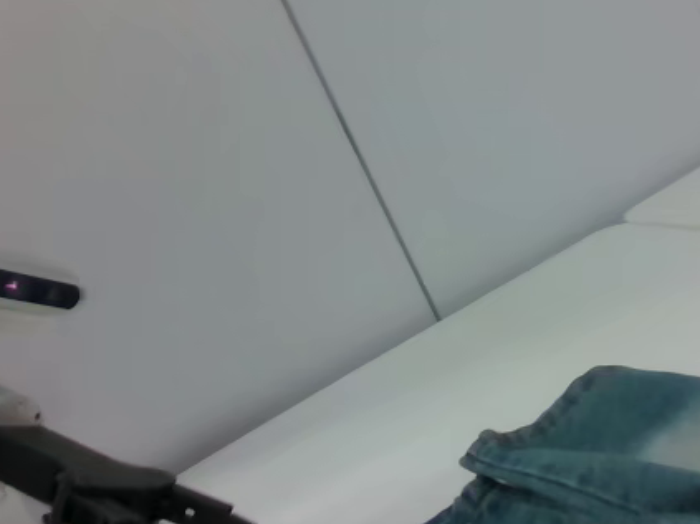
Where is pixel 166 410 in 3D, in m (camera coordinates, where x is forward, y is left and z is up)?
(0.871, 0.158, -0.128)

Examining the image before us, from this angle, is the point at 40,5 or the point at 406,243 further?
the point at 406,243

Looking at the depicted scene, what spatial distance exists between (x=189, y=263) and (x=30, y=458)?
1.152ft

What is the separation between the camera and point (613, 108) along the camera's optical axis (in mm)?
951

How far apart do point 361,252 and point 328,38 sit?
0.190 metres

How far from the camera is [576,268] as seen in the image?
87.1cm

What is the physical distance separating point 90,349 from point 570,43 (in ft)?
1.677

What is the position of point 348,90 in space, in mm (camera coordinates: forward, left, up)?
(879, 1, 151)

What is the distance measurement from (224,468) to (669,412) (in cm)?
40.3

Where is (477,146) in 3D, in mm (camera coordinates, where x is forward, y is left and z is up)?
(919, -117, 107)

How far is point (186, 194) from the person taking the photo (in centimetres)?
85.2

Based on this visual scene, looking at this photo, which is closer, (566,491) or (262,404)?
(566,491)

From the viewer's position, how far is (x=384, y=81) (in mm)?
887

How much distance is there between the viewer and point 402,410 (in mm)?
758

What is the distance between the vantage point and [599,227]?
3.157 feet

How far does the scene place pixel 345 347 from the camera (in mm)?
909

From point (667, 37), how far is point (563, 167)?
0.533 ft

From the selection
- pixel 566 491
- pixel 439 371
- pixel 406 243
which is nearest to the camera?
pixel 566 491

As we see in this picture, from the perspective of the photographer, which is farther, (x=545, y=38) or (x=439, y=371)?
(x=545, y=38)

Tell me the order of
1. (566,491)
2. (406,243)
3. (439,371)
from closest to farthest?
(566,491) < (439,371) < (406,243)

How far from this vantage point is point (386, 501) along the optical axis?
633 mm

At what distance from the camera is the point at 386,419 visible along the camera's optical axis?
2.486 ft

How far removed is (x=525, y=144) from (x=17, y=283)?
1.701ft
